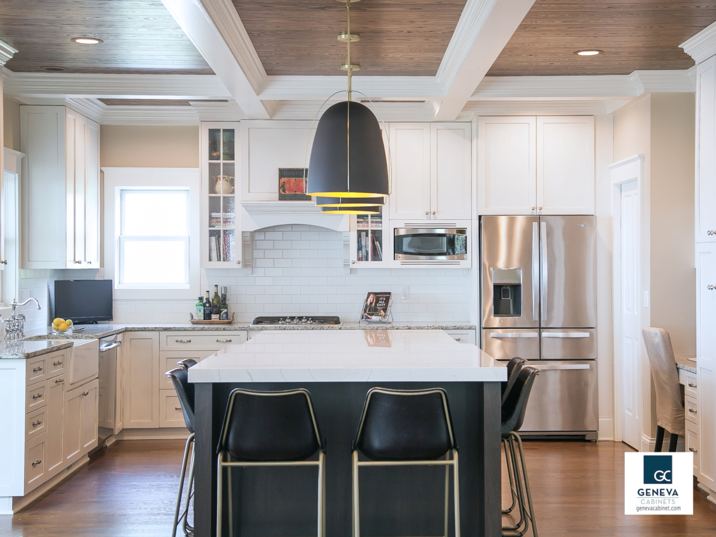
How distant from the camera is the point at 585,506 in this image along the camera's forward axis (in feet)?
11.9

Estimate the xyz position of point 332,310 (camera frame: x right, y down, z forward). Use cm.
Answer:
(-24, 40, 570)

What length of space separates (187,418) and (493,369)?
58.3 inches

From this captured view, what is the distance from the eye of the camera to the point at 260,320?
5.48 metres

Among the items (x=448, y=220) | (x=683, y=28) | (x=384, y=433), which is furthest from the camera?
(x=448, y=220)

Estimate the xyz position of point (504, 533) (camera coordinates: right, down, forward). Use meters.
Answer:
(0.77, 1.40, 3.21)

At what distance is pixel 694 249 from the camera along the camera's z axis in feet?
14.3

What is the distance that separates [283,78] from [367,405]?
2856mm

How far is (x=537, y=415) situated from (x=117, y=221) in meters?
4.17

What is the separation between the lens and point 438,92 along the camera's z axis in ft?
15.1

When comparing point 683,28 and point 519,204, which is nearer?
point 683,28

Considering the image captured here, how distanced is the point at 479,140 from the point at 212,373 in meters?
3.47

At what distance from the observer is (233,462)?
8.51 ft

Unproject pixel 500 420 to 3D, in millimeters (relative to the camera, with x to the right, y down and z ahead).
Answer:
(637, 681, 2723)

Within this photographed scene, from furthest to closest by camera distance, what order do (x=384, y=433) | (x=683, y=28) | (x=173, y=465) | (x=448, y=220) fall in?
(x=448, y=220) > (x=173, y=465) > (x=683, y=28) > (x=384, y=433)

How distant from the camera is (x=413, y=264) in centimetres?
536

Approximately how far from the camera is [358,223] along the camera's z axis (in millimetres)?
5355

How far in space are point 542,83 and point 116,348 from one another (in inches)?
158

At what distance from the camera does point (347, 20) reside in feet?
10.8

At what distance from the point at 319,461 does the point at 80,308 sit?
3613 mm

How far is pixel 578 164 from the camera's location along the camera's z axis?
5207 mm

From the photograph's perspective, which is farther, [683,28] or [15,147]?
[15,147]

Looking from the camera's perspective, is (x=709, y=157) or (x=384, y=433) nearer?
(x=384, y=433)
